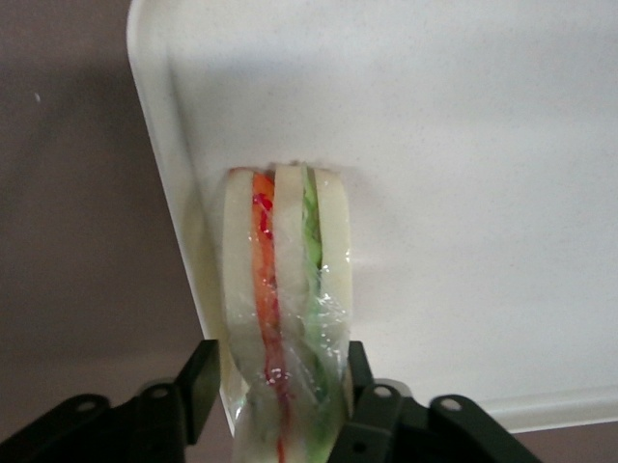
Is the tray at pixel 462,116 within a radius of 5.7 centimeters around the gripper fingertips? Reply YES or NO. NO
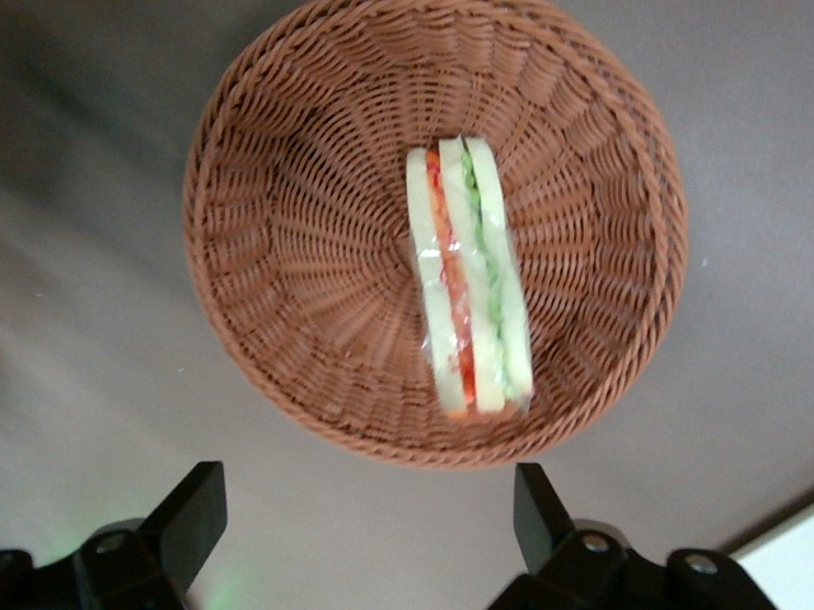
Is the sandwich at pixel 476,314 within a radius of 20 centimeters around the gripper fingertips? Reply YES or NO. YES
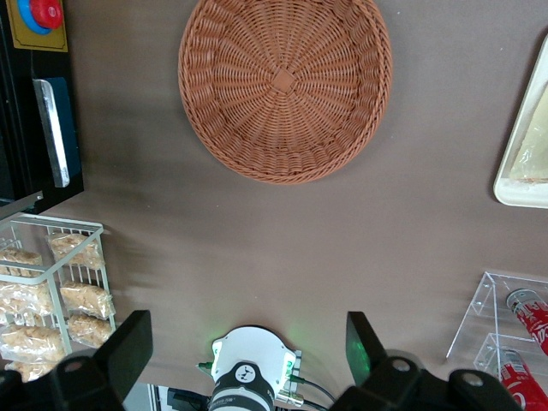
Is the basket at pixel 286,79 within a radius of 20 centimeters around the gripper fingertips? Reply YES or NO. NO
